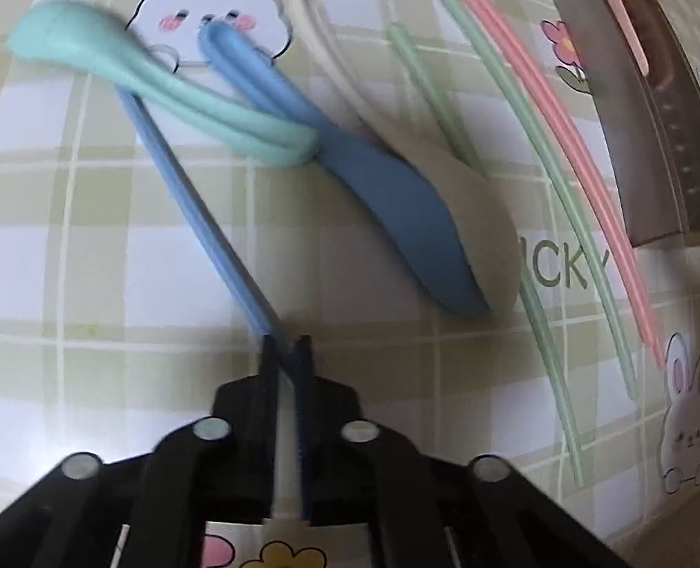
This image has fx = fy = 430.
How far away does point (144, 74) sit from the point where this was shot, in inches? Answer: It's about 5.0 in away.
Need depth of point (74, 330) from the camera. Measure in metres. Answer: It's about 0.119 m away.
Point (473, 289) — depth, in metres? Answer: About 0.138 m.
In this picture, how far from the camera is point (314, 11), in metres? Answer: It's about 0.158 m away.
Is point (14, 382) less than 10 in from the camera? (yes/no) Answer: Yes
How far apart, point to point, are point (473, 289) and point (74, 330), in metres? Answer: About 0.133 m apart.
